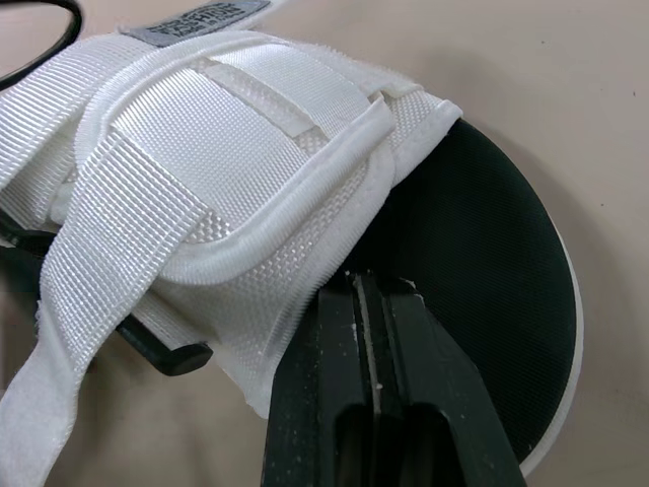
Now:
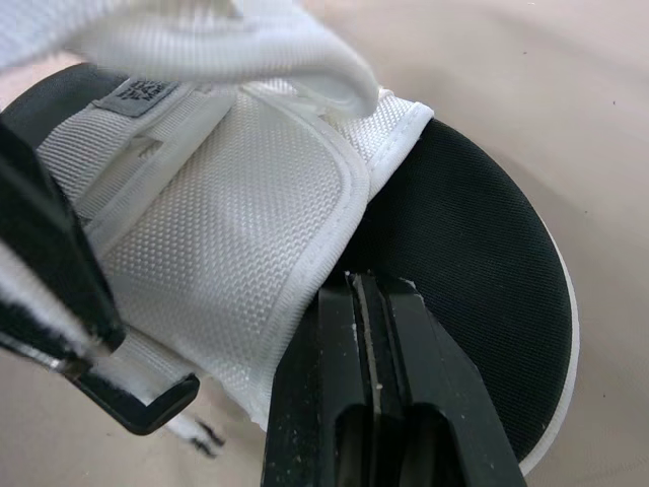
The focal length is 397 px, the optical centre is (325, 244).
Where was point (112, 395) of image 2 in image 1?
moved
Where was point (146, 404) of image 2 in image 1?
moved
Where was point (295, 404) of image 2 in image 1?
on the gripper
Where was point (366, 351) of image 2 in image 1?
on the gripper
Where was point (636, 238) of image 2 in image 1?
out of view
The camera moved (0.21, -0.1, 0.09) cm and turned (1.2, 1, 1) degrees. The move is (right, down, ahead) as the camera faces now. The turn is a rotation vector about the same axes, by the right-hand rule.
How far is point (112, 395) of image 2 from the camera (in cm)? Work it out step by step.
Same point in image 1: it moved, so can't triangulate
Depth by eye ≈ 8.0 cm
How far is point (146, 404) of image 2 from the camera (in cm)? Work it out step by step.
Same point in image 1: it moved, so can't triangulate
Depth by eye ≈ 8.2 cm
